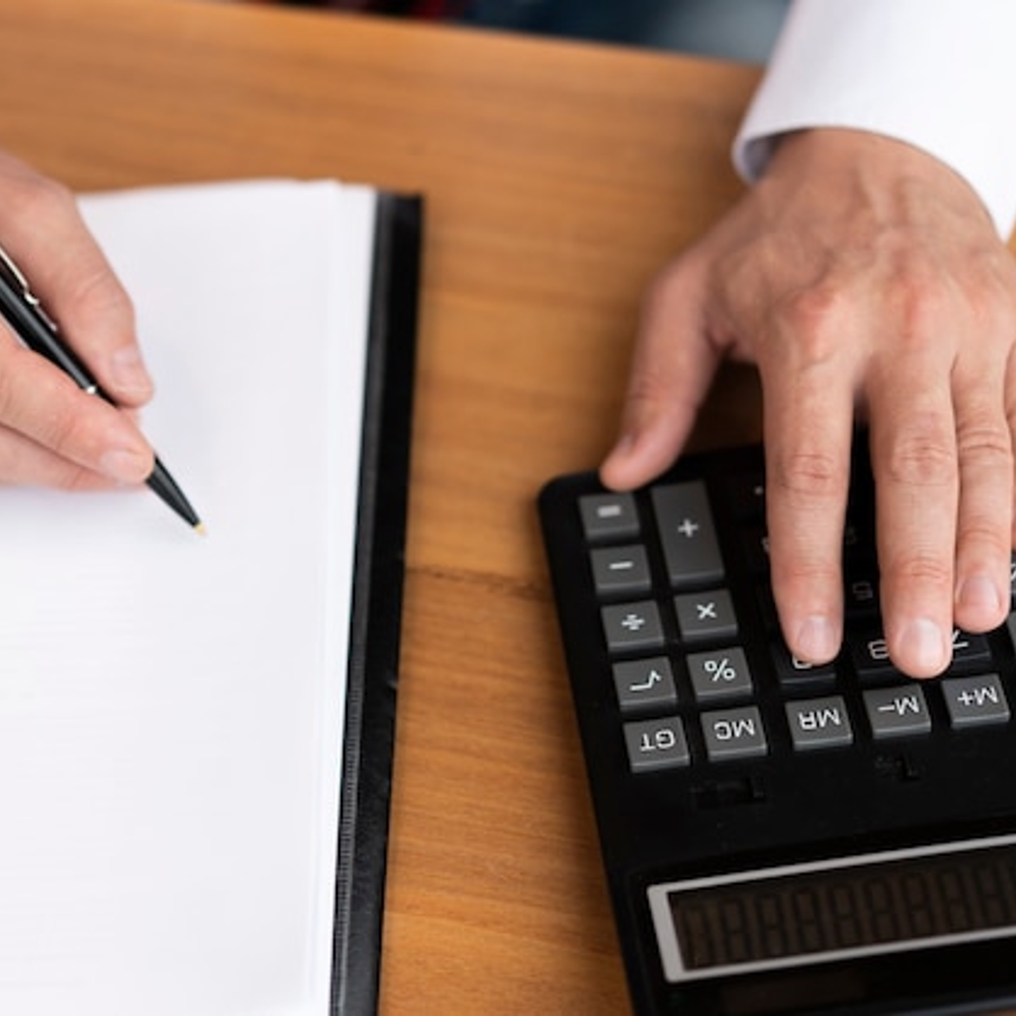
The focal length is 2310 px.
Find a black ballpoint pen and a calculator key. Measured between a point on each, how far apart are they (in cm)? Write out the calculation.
Black ballpoint pen: pixel (23, 309), depth ≈ 61.2 cm
Calculator key: pixel (686, 533), depth ≈ 60.4 cm
Offset in the image plane ≈ 18.4 cm
Depth offset = 61.2 - 60.4 = 0.8 cm
Distance = sqrt(offset in the image plane^2 + depth offset^2) = sqrt(18.4^2 + 0.8^2) = 18.4 cm
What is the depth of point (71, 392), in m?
0.601
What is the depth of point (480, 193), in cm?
70.5
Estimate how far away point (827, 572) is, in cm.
57.6
